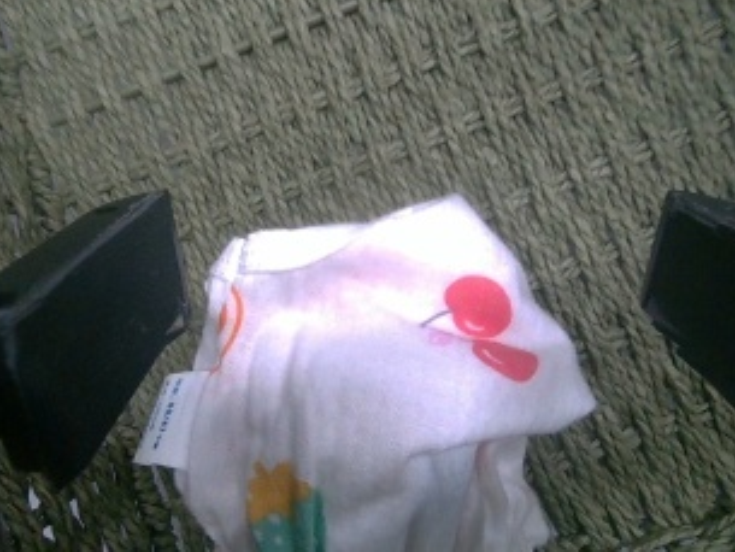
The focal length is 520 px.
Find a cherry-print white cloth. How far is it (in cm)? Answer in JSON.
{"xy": [389, 360], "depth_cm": 10.6}
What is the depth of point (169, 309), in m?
0.09
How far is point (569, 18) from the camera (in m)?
0.15
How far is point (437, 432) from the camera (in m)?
0.10
